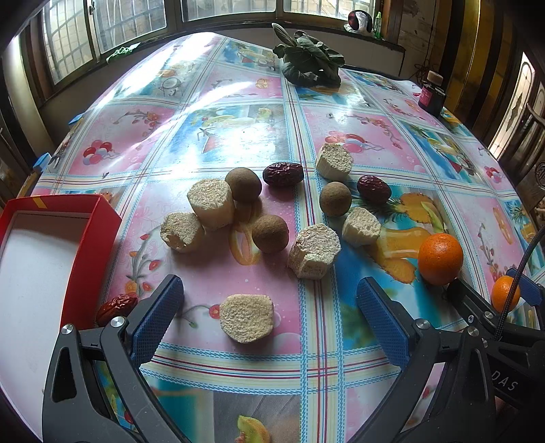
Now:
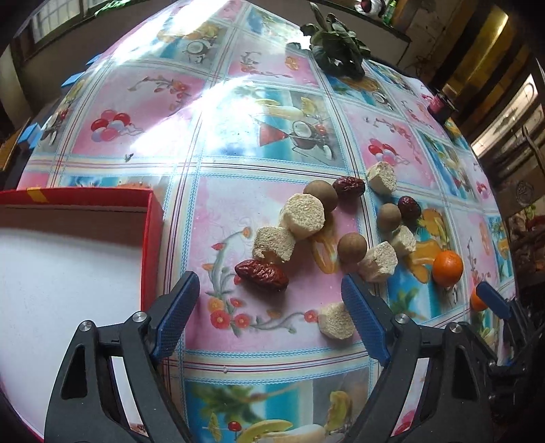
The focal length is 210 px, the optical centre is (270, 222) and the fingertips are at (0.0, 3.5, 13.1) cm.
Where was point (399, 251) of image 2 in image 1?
[352, 238]
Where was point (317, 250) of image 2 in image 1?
[236, 239]
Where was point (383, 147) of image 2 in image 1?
[346, 137]
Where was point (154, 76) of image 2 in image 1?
[133, 110]
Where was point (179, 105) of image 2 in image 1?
[151, 131]
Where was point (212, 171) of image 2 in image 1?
[158, 178]
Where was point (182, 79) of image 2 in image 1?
[156, 111]
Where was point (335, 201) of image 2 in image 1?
[257, 186]
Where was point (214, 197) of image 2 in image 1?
[153, 198]
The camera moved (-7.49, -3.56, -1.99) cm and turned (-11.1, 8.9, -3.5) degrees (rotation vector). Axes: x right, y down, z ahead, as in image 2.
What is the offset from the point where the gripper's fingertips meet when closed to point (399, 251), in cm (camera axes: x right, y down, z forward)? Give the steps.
Match in image 1: (352, 238)
Lens distortion: too large to triangulate
Depth by eye ≈ 14.9 cm
Right of the camera ≈ 10.7 cm
Down from the camera ≈ 2.4 cm
Offset = (right, down, depth) - fingertips = (10.7, 2.4, 14.9) - (0.0, 3.5, 13.1) = (10.7, -1.1, 1.8) cm
Would the fingertips close on that exact spot? no
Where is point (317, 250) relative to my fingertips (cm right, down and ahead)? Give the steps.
Match in image 1: (236, 239)
Lens distortion: small
Without the rotation = (236, 239) rotated by (11.1, -8.9, 3.5) degrees = (201, 195)
Parallax in x = 201 - 317 = -116 px
Pixels from centre = 201 - 270 = -69 px
Depth = (focal length × move right - pixels from centre × move ahead) / parallax = (210 × (-7.49) - (-69) × (-1.99)) / (-116) = (-1572.9 - 137.31) / (-116) = -1710.21 / (-116) = 14.7 cm
Right of the camera = (x - centre x) × depth / focal length = (317 - 270) × 14.7 / 210 = 3.3 cm
Down from the camera = (y - centre y) × depth / focal length = (250 - 222) × 14.7 / 210 = 2.0 cm
Offset = (right, down, depth) - fingertips = (3.3, 2.0, 14.7) - (0.0, 3.5, 13.1) = (3.3, -1.5, 1.6) cm
Would the fingertips close on that exact spot? no
